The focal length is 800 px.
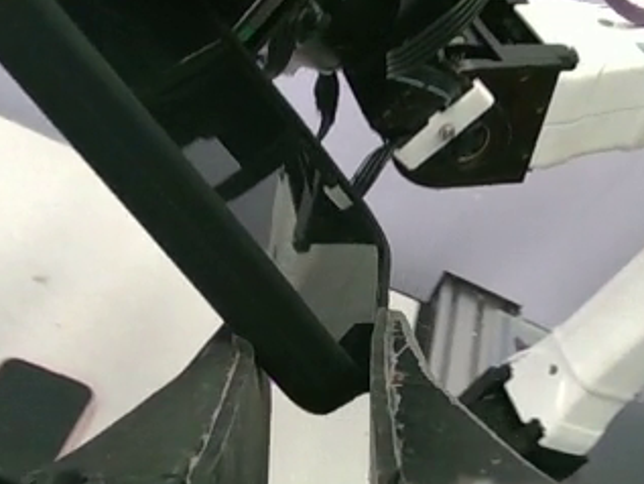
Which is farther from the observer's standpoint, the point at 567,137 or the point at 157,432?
the point at 567,137

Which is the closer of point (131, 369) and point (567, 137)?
point (567, 137)

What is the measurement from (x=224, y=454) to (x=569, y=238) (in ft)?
2.543

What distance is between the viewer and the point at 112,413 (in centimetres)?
58.8

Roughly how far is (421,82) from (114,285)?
18.34 inches

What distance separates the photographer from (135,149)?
11.4 cm

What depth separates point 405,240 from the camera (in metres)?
0.845

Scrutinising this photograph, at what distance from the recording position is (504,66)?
290 mm

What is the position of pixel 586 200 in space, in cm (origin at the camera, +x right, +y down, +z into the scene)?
(26.4, -4.2, 78.8)

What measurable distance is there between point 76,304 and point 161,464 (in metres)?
0.606

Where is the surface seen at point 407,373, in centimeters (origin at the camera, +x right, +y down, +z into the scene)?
(1.2, 1.8, 10.9)

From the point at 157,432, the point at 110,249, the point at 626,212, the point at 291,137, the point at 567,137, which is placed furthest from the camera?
the point at 626,212

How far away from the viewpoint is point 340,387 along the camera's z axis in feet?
0.337

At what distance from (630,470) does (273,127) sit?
0.680 meters

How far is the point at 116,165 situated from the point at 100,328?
1.824 feet

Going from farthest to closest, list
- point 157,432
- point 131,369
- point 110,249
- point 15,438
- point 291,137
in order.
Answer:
1. point 110,249
2. point 131,369
3. point 15,438
4. point 291,137
5. point 157,432

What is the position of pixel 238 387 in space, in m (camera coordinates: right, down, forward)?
(-0.011, 0.019, 0.103)

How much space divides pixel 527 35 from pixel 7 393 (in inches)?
16.82

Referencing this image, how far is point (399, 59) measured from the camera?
0.920ft

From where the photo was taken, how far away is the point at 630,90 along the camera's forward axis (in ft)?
1.061

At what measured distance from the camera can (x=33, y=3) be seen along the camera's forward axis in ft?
0.356

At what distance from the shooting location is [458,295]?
33.42 inches

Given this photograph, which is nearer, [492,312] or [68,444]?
[68,444]
